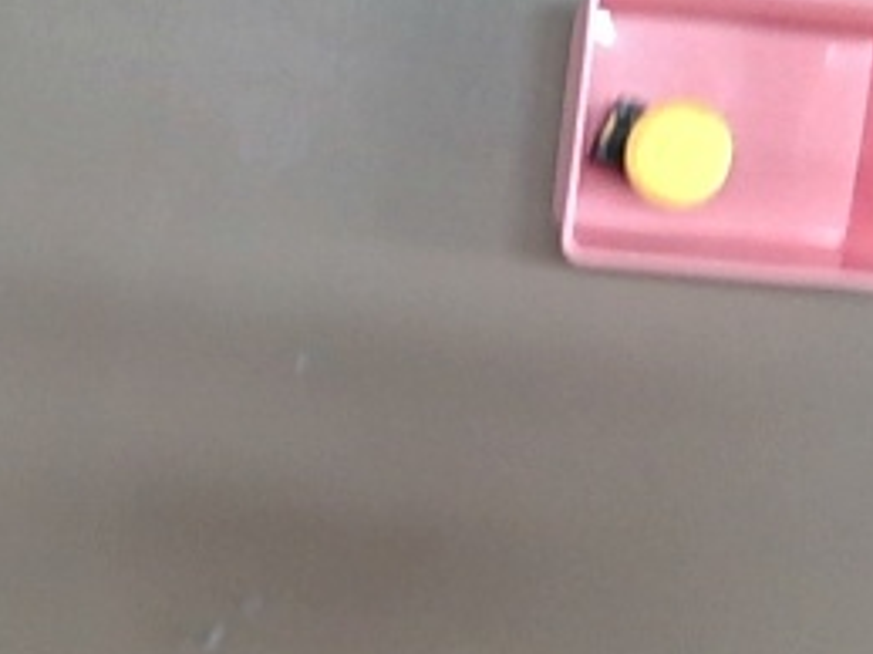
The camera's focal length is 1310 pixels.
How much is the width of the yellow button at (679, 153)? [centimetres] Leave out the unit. 3.9
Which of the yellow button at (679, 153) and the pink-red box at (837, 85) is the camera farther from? pink-red box
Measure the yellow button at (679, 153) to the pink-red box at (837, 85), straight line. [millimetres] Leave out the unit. 122
